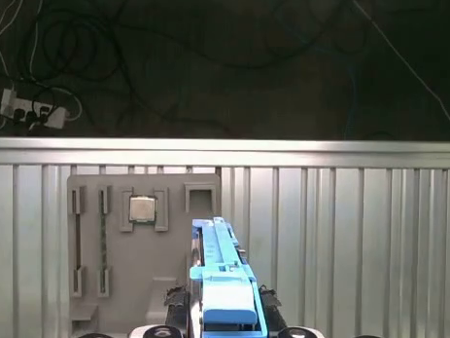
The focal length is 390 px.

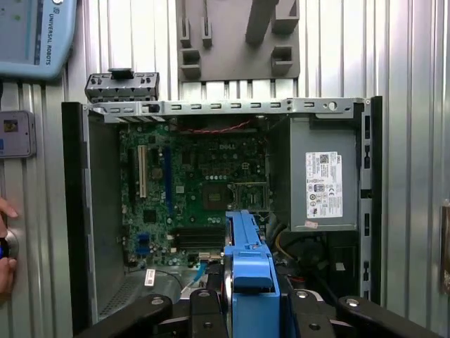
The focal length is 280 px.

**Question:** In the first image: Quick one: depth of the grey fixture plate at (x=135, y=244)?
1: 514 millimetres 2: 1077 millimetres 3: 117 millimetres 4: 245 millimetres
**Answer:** 1

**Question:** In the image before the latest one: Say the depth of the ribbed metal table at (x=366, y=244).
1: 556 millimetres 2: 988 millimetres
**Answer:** 1

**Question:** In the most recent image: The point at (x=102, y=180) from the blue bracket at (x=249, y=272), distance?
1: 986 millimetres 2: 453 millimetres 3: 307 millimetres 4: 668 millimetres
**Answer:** 3

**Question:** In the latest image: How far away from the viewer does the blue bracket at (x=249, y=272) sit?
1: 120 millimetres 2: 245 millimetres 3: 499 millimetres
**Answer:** 1

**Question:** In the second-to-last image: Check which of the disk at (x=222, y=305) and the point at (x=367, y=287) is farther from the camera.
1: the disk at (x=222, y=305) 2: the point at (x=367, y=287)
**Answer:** 2

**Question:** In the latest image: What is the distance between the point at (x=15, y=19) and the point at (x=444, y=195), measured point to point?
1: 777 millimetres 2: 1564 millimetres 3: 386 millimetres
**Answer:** 1

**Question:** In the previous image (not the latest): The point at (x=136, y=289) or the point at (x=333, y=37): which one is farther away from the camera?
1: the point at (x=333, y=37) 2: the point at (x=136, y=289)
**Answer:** 1

